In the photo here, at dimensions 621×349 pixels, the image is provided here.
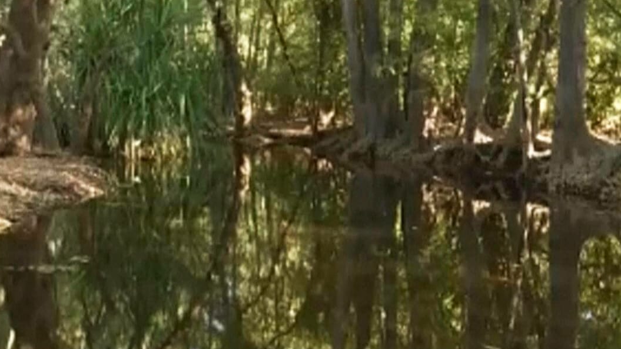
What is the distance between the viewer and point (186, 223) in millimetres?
15034

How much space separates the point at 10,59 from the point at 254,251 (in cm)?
746

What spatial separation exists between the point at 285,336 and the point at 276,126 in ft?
91.5

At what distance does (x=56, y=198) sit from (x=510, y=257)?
6.92 m

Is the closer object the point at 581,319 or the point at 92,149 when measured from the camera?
the point at 581,319

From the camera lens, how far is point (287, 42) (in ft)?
113

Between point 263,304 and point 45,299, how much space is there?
1.87 metres

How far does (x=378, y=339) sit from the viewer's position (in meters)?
8.49

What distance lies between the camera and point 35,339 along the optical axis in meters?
8.23

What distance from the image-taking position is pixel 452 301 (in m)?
9.85

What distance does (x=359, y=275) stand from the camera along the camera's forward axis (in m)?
11.0

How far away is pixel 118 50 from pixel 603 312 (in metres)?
12.8

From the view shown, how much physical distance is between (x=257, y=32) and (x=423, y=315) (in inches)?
1134

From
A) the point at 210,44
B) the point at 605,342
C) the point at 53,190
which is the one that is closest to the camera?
the point at 605,342

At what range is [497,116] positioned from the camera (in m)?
25.7

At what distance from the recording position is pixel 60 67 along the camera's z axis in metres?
22.3

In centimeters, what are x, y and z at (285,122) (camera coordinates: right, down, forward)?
(-84, -172, 3755)

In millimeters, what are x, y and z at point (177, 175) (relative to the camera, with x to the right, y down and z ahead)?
(-2509, 22, 21353)

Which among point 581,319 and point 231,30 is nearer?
point 581,319

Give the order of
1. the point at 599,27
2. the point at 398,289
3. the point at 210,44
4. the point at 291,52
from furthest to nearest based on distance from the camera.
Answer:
the point at 291,52 → the point at 210,44 → the point at 599,27 → the point at 398,289

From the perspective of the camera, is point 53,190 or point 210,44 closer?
point 53,190

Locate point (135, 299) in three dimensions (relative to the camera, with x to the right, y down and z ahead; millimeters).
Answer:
(-1540, 1100, 9960)

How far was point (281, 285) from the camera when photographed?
10738 mm
